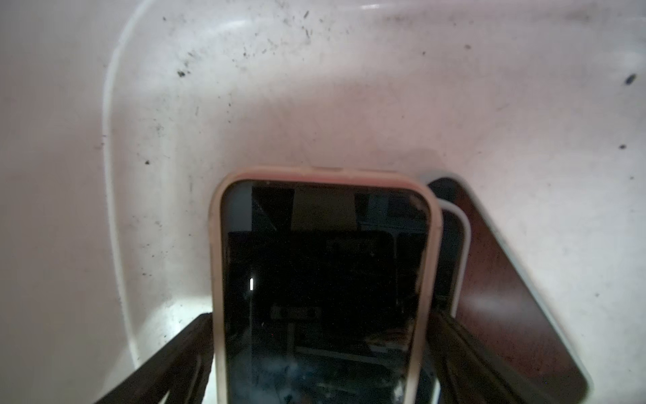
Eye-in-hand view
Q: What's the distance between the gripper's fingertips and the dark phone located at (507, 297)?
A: 3.8 inches
